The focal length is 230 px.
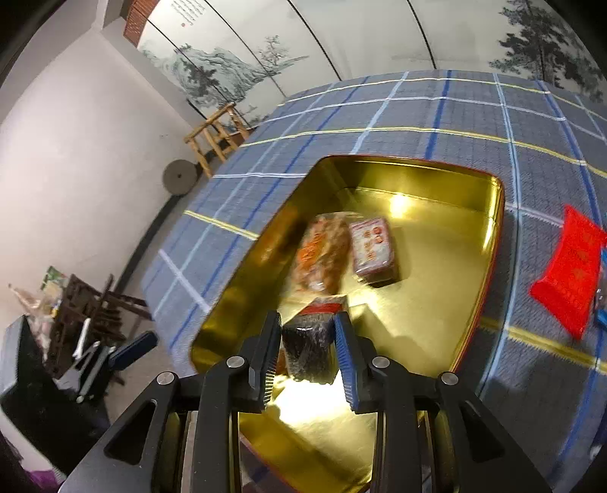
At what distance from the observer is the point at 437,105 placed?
257mm

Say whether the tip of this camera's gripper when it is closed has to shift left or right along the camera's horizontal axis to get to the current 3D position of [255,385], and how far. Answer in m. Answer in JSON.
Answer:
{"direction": "left", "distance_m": 0.018}

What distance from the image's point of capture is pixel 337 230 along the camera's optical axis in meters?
0.200

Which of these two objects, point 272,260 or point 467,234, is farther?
point 272,260

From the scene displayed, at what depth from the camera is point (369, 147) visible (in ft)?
0.910

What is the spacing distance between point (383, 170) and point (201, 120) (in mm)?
3246

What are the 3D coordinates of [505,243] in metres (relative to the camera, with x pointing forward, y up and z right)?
(0.135, 0.011, 0.160)

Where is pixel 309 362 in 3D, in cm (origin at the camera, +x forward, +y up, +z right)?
(11.6, -5.6, 0.3)

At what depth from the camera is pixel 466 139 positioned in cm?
20.1

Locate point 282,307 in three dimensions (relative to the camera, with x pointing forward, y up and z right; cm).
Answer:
(21.4, -4.7, -2.0)

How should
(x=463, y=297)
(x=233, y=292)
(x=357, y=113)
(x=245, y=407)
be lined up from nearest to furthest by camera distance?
(x=245, y=407)
(x=463, y=297)
(x=233, y=292)
(x=357, y=113)

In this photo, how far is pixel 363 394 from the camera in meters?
0.067

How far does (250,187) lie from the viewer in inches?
14.76

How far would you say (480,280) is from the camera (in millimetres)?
135

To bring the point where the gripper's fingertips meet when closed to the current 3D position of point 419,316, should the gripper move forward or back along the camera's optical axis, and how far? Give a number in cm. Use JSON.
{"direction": "forward", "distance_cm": 2.1}

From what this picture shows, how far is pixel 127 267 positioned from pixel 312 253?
10.621 feet

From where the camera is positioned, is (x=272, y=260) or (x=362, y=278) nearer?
(x=362, y=278)

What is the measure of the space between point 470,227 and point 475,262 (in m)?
0.033

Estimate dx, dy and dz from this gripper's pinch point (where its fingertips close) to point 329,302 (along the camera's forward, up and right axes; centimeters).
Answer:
(2.5, 0.6, 1.6)

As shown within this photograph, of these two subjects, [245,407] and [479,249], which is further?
[479,249]

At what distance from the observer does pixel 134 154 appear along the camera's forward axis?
2090 millimetres

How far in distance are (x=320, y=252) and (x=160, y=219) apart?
3154mm

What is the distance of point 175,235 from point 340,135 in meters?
0.387

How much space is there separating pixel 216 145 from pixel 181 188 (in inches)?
69.60

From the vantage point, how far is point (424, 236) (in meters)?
0.178

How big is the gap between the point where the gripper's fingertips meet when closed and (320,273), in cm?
6.3

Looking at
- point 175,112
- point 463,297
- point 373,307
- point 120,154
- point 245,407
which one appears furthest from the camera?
point 175,112
